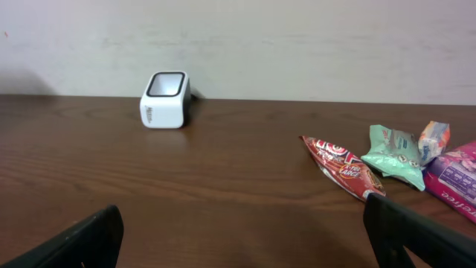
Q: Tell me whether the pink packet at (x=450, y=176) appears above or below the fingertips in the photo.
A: above
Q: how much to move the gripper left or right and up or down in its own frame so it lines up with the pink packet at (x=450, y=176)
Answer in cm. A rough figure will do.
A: 26 to the right / 10 down
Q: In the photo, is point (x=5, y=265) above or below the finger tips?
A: below
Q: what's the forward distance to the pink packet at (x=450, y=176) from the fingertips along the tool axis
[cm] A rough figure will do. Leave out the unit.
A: 18
